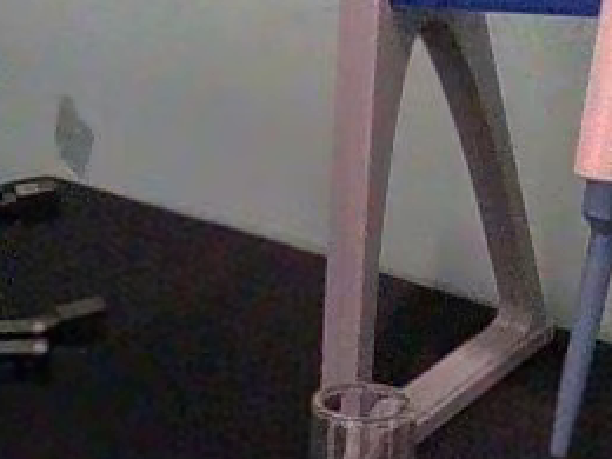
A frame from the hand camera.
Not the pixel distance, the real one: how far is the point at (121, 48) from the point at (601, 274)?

~52.9 centimeters

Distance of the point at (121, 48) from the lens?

~74.0 centimeters

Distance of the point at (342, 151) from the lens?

~37.7 centimeters

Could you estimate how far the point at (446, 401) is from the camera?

~44.8 centimeters

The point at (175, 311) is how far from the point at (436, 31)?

~28.1 centimeters

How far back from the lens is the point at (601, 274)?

~29.4 centimeters

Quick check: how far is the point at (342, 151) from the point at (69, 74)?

~49.6 centimeters

